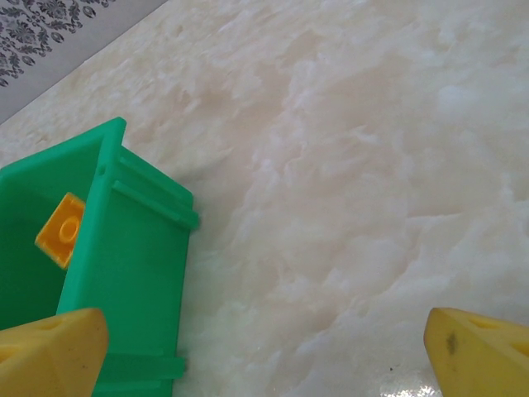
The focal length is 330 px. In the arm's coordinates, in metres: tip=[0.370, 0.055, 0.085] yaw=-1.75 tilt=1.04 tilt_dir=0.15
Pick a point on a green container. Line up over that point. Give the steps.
Green container: pixel (127, 265)
Going straight down, the gripper lands at: (343, 346)
Error right in the image ≈ -0.089 m
Error up in the image ≈ 0.038 m
Image right, in the arm's axes = (cos(yaw), sin(yaw)) = (cos(-1.75), sin(-1.75)) = (-0.178, -0.984)
Image up, in the arm's axes = (-sin(yaw), cos(yaw)) = (0.984, -0.178)
Move = error right × image right + error up × image up = -0.089 × (-0.178, -0.984) + 0.038 × (0.984, -0.178) = (0.053, 0.081) m
Target = tip + move = (0.370, 0.055) + (0.053, 0.081) = (0.423, 0.136) m
Length of the move = √(0.053² + 0.081²) = 0.097 m
Lined up before moving (within 0.02 m)? 0.097 ≥ 0.02, so no
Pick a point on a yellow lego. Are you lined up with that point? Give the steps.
Yellow lego: pixel (58, 236)
Going straight down, the gripper lands at: (343, 346)
Error right in the image ≈ -0.142 m
Error up in the image ≈ 0.060 m
Image right, in the arm's axes = (cos(yaw), sin(yaw)) = (cos(-1.75), sin(-1.75)) = (-0.178, -0.984)
Image up, in the arm's axes = (-sin(yaw), cos(yaw)) = (0.984, -0.178)
Move = error right × image right + error up × image up = -0.142 × (-0.178, -0.984) + 0.060 × (0.984, -0.178) = (0.084, 0.129) m
Target = tip + move = (0.370, 0.055) + (0.084, 0.129) = (0.454, 0.184) m
Length of the move = √(0.084² + 0.129²) = 0.154 m
Lined up (within 0.02 m)? 0.154 ≥ 0.02, so no
